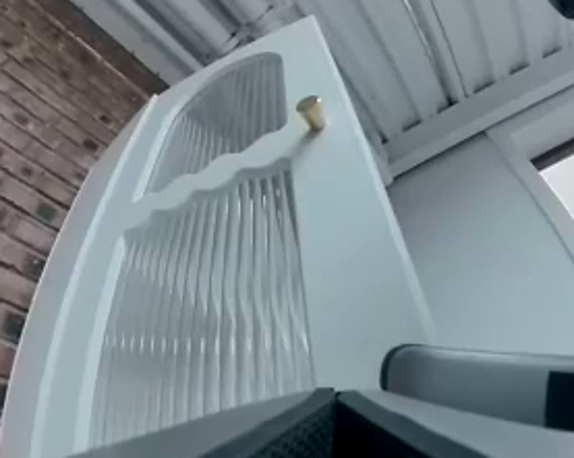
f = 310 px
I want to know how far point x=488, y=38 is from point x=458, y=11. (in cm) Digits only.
25.8
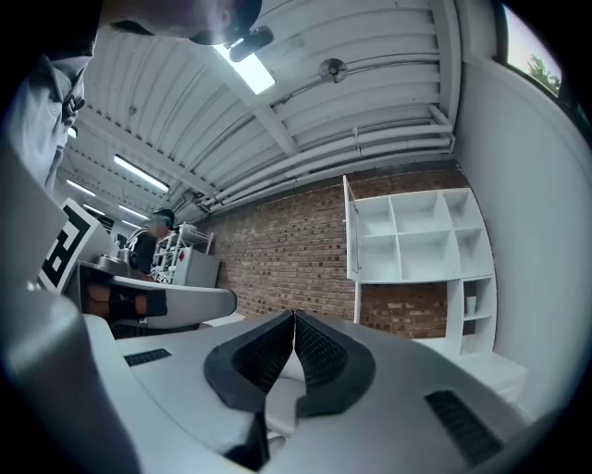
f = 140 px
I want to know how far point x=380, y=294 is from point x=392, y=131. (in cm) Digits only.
151.9
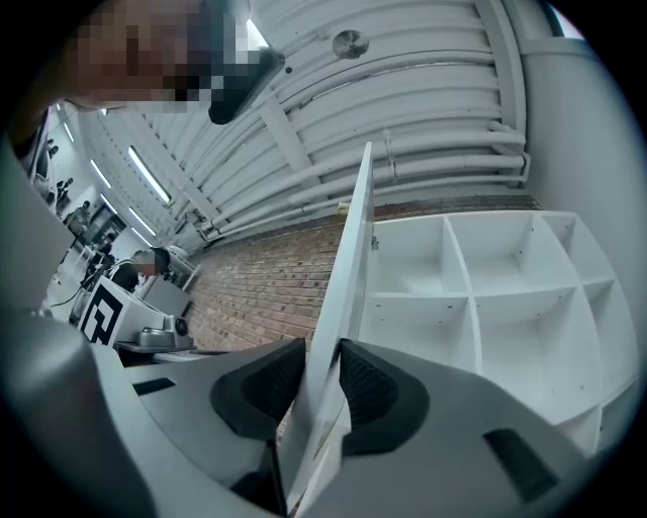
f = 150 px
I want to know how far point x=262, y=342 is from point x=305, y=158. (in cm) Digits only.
159.7
